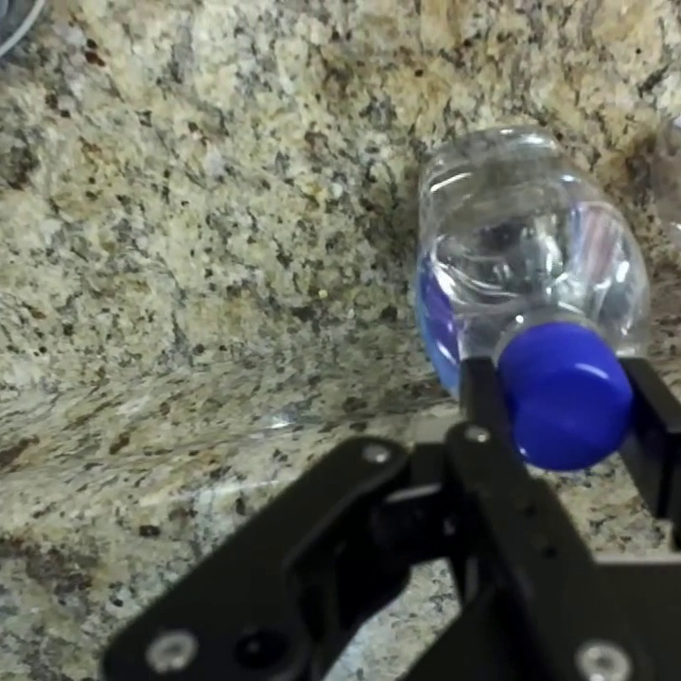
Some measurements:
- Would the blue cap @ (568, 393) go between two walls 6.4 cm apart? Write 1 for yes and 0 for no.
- 1
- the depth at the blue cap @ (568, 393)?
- around 14.6 cm
